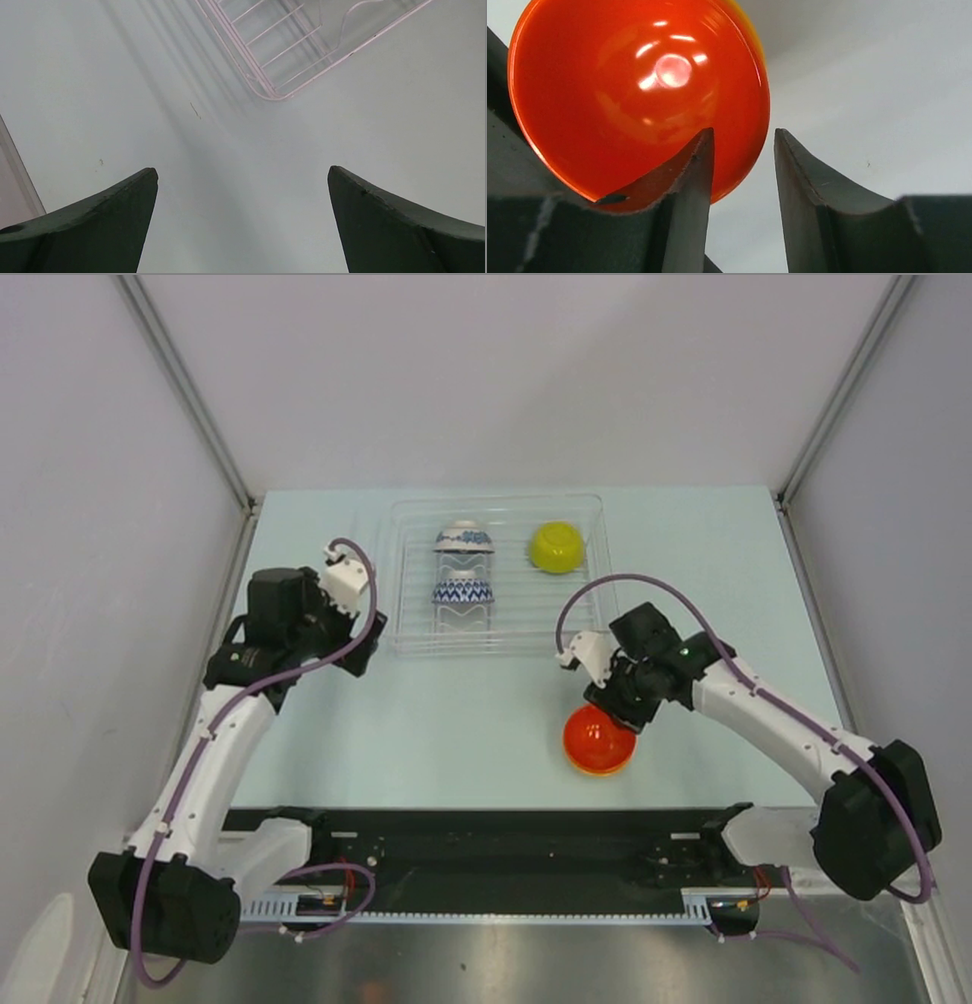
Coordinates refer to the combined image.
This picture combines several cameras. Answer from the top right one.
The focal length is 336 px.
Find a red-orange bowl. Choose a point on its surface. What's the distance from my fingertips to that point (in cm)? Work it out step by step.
Where the fingertips would meet: pixel (744, 134), depth ≈ 14.9 cm
Red-orange bowl: pixel (632, 77), depth ≈ 18.6 cm
Forward = object depth - fingertip depth = 18.6 - 14.9 = 3.7 cm
Right of the fingertips ≈ -6.3 cm
Down from the fingertips ≈ -2.7 cm
Distance = √(forward² + right² + down²) = √(3.7² + (-6.3)² + (-2.7)²) = 7.8 cm
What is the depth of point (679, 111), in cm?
18.8
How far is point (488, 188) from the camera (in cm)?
25.0
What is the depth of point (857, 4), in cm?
19.8
